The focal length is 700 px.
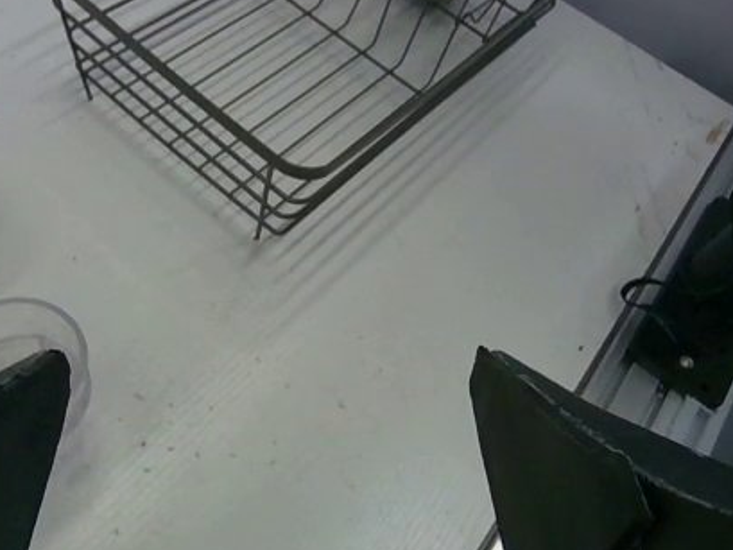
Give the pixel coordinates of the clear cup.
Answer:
(11, 355)

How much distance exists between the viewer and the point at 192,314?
0.444 meters

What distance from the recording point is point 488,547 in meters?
0.419

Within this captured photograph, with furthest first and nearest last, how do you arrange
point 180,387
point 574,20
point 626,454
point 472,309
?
point 574,20 → point 472,309 → point 180,387 → point 626,454

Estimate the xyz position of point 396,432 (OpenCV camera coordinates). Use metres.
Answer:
(0.018, 0.099, 0.441)

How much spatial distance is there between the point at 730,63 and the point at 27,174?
0.674m

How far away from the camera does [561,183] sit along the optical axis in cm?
59.7

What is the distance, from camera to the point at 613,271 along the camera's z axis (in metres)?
0.562

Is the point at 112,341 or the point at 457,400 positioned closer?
the point at 112,341

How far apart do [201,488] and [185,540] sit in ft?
0.097

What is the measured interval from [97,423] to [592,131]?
19.09 inches

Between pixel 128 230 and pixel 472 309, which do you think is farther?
pixel 472 309

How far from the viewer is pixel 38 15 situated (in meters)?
0.543

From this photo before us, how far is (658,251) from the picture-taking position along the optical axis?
0.584 meters

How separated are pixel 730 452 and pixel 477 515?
0.647 ft

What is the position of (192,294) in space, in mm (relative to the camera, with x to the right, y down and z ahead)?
(-114, 13, 451)

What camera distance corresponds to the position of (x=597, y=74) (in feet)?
2.258

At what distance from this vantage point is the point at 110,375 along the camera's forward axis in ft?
1.340
